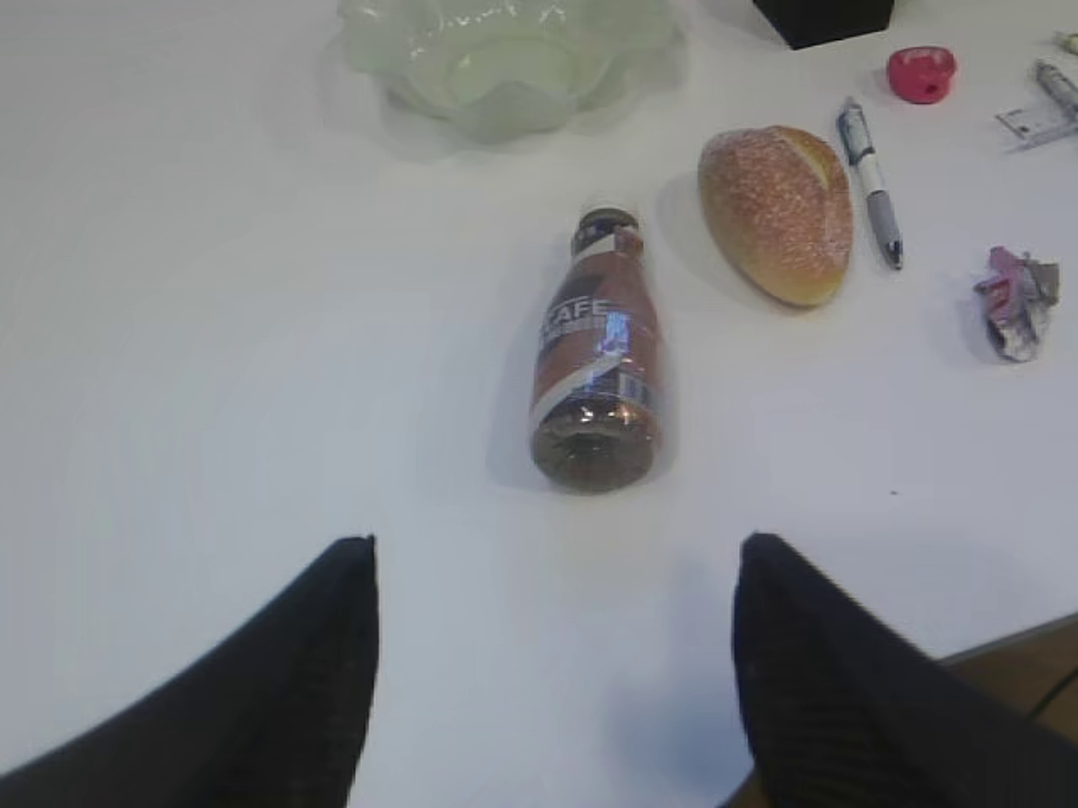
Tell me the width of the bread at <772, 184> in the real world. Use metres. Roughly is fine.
Approx. 0.07 m.
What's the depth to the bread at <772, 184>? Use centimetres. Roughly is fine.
Approx. 41 cm.
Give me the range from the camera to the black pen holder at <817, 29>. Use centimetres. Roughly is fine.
Approx. 57 cm.
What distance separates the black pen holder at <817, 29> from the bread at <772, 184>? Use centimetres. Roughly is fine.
Approx. 23 cm.
